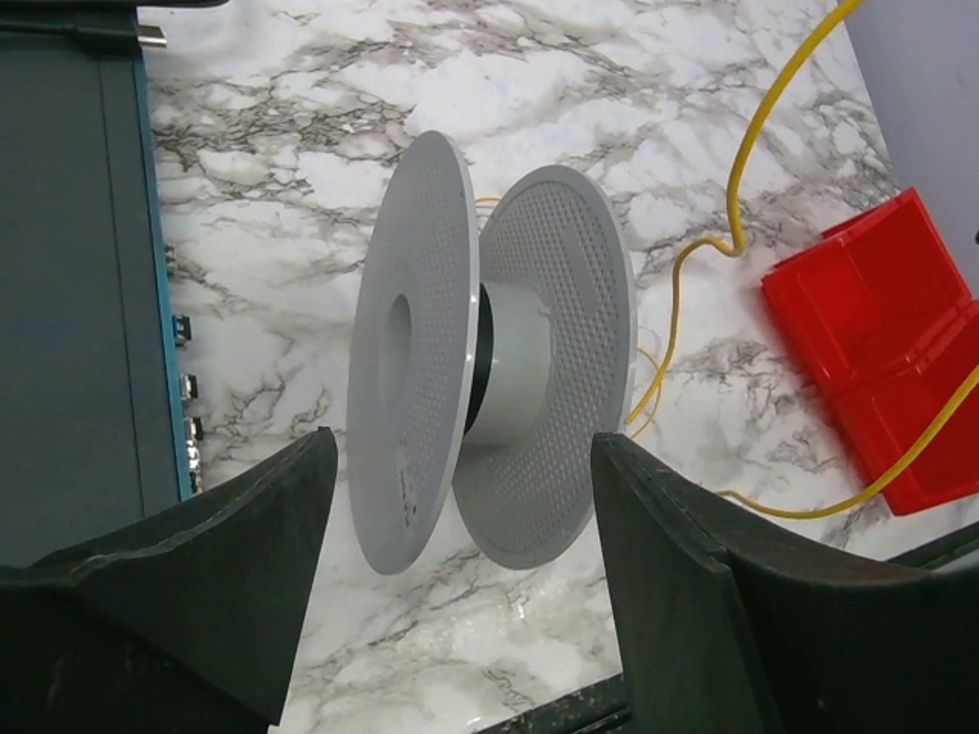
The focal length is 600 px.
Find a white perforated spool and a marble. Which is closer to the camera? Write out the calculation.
White perforated spool: at (552, 240), depth ≈ 27.8 cm
Marble: at (291, 103), depth ≈ 39.9 cm
Comparison: 27.8 < 39.9
Closer: white perforated spool
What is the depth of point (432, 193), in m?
0.241
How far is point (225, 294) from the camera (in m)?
0.353
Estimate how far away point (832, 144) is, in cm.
65.8
